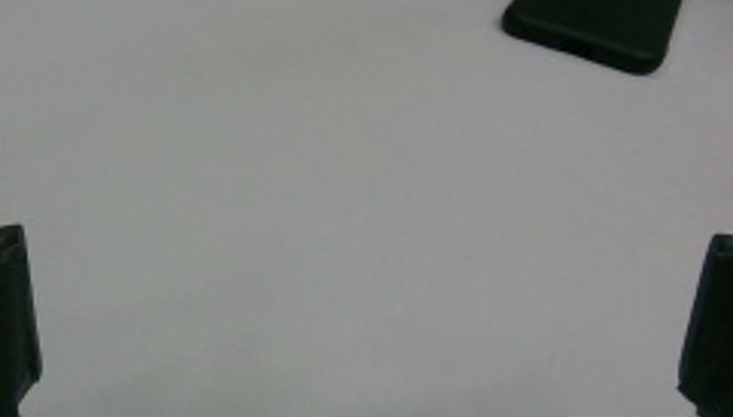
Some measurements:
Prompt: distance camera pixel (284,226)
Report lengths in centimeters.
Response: Close to 21 centimeters.

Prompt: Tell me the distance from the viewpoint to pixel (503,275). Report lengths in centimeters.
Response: Roughly 21 centimeters.

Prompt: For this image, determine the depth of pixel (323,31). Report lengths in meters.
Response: 0.31 meters or so.

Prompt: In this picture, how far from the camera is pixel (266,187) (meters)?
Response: It's about 0.23 meters away.

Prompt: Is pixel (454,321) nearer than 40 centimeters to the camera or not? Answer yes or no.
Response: yes

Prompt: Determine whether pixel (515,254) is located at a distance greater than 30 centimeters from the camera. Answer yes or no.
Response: no

